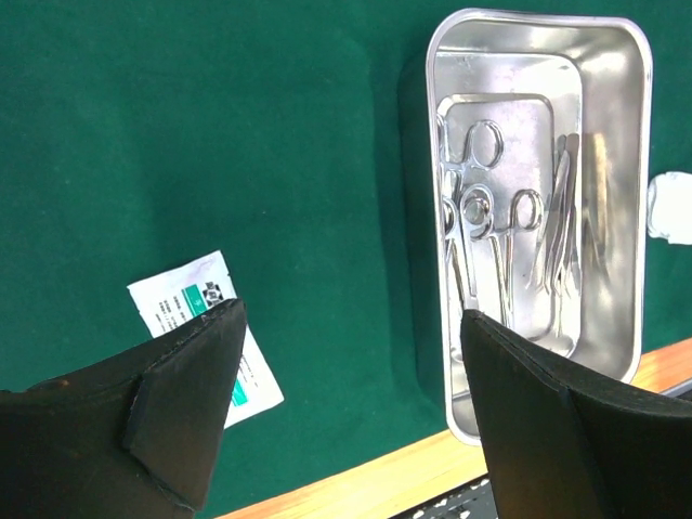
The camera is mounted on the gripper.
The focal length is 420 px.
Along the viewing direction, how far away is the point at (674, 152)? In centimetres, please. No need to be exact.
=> 33
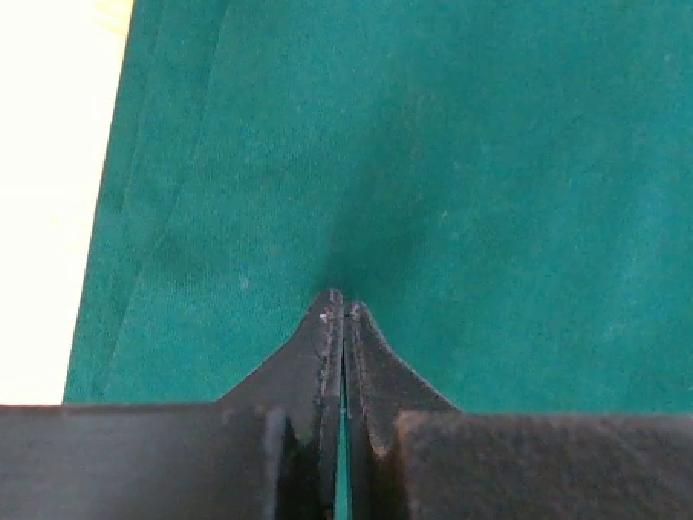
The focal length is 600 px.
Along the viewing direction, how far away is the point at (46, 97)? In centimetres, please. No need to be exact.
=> 16
